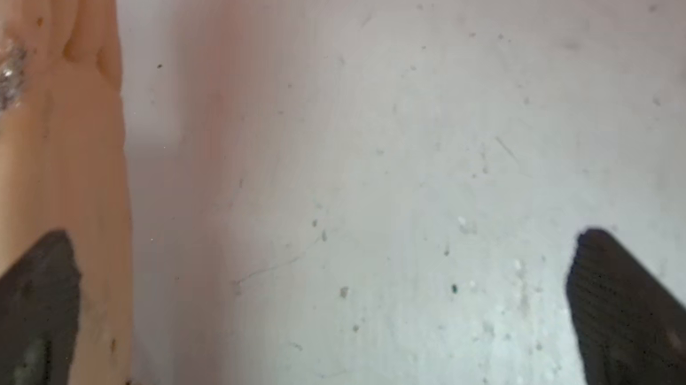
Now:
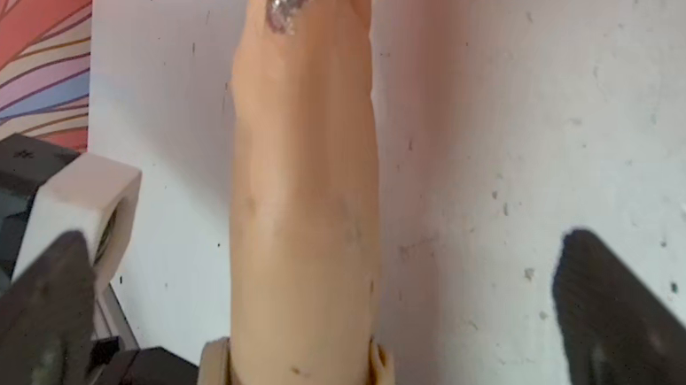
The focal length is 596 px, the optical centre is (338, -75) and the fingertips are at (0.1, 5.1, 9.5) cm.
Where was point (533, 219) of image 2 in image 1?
[347, 242]
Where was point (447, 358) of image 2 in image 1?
[274, 380]
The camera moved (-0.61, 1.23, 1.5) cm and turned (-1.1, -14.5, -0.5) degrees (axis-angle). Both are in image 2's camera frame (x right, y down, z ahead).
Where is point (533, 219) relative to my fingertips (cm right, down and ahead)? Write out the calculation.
Same point in image 1: (347, 242)
Lens distortion: small
Without the rotation = (347, 242) rotated by (1.1, 14.5, 0.5) degrees = (498, 239)
Parallax in x = 498 - 533 = -35 px
Pixels from centre = 498 - 338 = 160 px
Depth = (focal length * move right - pixels from centre * move ahead) / parallax = (596 * (-0.61) - 160 * 1.5) / (-35) = (-363.56 - 240) / (-35) = -603.56 / (-35) = 17.2 cm
Right of the camera ~ 5.7 cm
Down from the camera ~ 8.0 cm
Offset = (right, down, depth) - fingertips = (5.7, 8.0, 17.2) - (0.1, 5.1, 9.5) = (5.6, 2.9, 7.7) cm
Is that point where the fingertips would close? no
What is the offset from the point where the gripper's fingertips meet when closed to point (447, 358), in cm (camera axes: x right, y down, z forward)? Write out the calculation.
Same point in image 1: (274, 380)
Lens distortion: small
Without the rotation = (274, 380) rotated by (1.1, 14.5, 0.5) degrees = (422, 364)
Parallax in x = 422 - 447 = -25 px
Pixels from centre = 422 - 338 = 84 px
Depth = (focal length * move right - pixels from centre * move ahead) / parallax = (596 * (-0.61) - 84 * 1.5) / (-25) = (-363.56 - 126) / (-25) = -489.56 / (-25) = 19.6 cm
Right of the camera ~ 3.6 cm
Down from the camera ~ 13.3 cm
Offset = (right, down, depth) - fingertips = (3.6, 13.3, 19.6) - (0.1, 5.1, 9.5) = (3.5, 8.2, 10.1) cm
Is that point where the fingertips would close? no
